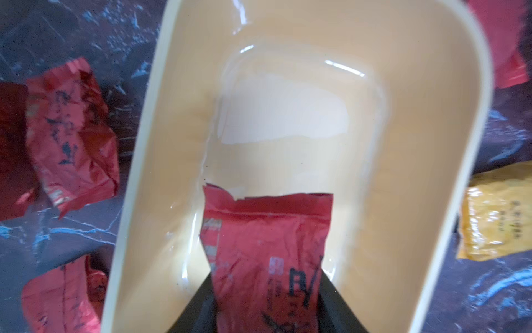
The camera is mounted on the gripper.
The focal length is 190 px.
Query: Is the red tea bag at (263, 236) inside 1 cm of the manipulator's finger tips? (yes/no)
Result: no
